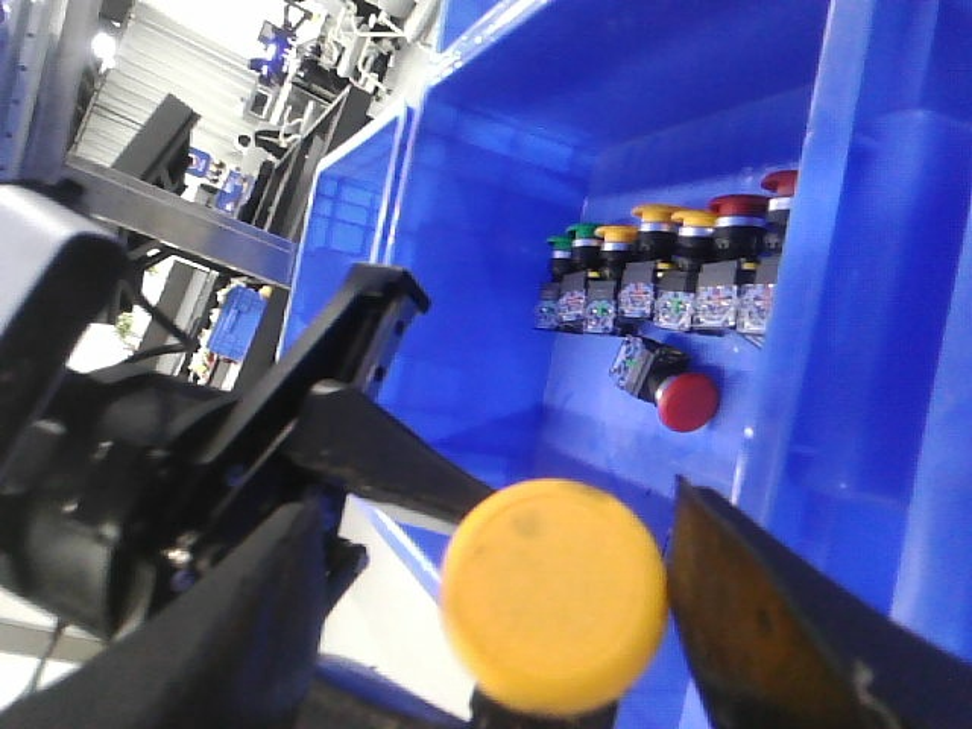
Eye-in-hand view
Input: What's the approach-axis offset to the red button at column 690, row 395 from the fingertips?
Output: 0.305 m.
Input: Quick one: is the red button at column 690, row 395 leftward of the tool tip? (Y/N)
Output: N.
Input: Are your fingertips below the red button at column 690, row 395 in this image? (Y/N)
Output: Y.
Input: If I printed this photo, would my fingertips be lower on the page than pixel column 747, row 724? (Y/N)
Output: N.
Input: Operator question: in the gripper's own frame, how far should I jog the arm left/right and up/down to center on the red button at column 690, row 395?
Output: Right: 0.117 m and down: 0.110 m.
